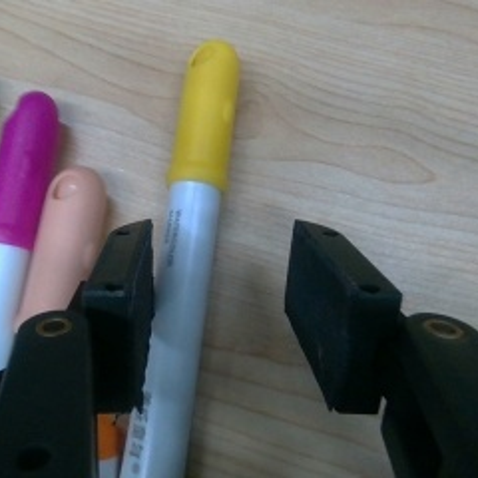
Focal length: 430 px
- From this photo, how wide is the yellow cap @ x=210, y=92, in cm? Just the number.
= 1.4
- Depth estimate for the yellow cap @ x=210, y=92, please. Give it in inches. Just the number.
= 4.7
